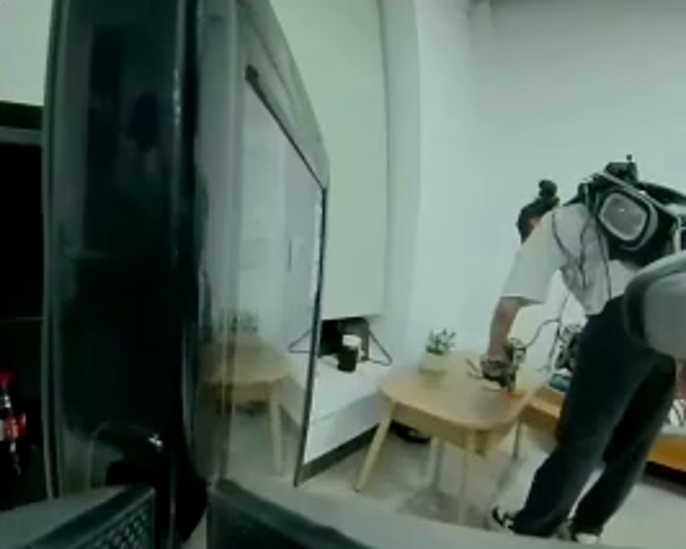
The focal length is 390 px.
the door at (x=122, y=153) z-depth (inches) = 3.5
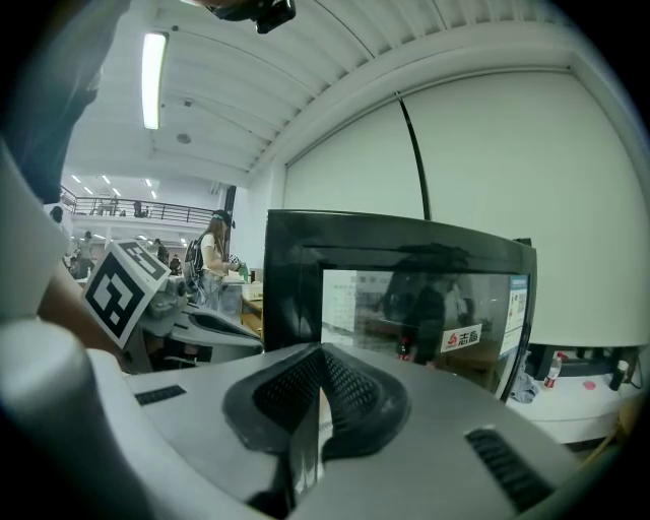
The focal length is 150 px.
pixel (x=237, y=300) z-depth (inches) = 63.4
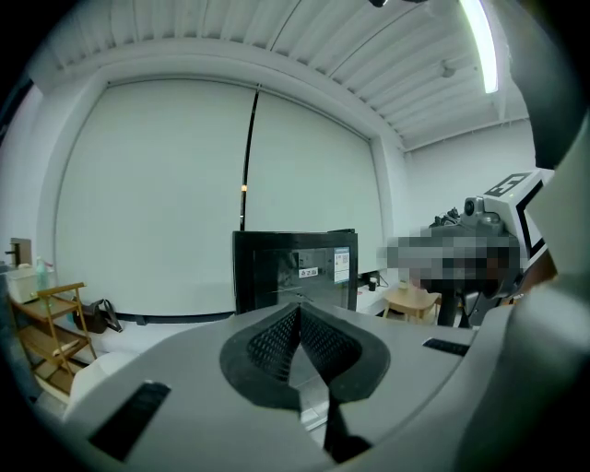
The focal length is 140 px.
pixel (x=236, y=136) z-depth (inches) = 35.9
